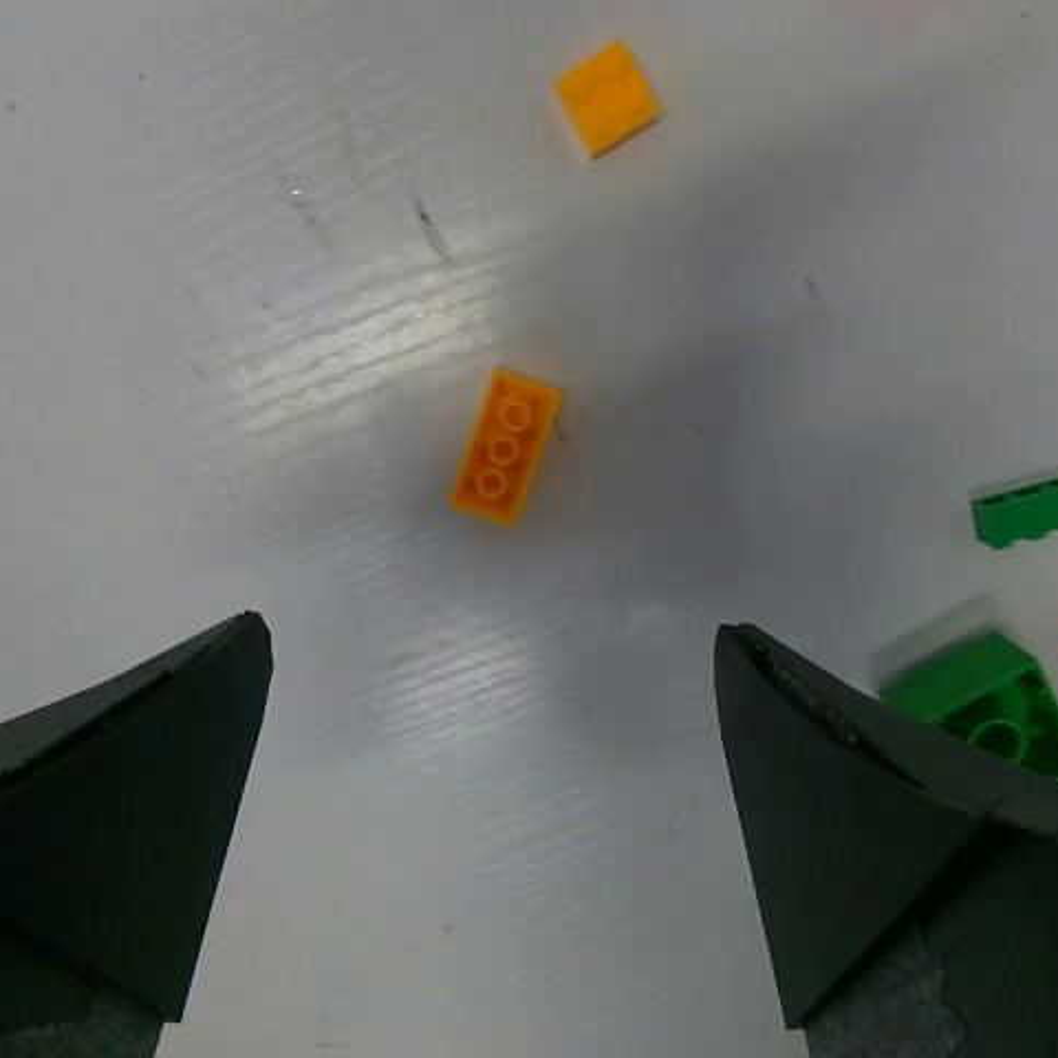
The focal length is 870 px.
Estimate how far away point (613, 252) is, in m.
0.189
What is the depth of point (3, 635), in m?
0.214
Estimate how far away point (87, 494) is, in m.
0.205
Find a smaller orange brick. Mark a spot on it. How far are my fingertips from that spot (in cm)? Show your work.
Where the fingertips would meet: pixel (489, 637), depth ≈ 14.9 cm
Smaller orange brick: pixel (605, 98), depth ≈ 17.3 cm
Forward = object depth - fingertip depth = 17.3 - 14.9 = 2.4 cm
Right of the fingertips ≈ 2.2 cm
Down from the fingertips ≈ -10.6 cm
Total distance = √(forward² + right² + down²) = √(2.4² + 2.2² + (-10.6)²) = 11.1 cm
